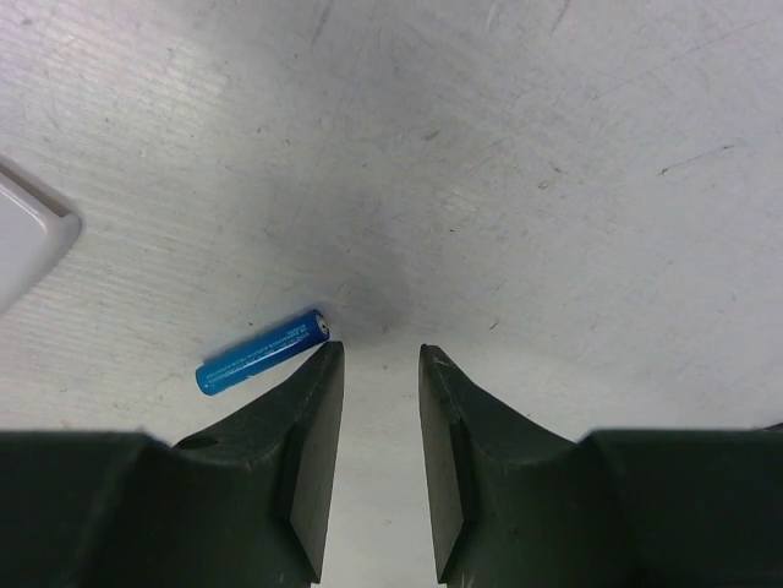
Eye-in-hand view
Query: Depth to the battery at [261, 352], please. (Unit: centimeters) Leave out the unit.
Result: 14
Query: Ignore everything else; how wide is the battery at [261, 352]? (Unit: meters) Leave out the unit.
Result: 0.01
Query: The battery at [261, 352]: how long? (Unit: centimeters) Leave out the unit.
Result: 4
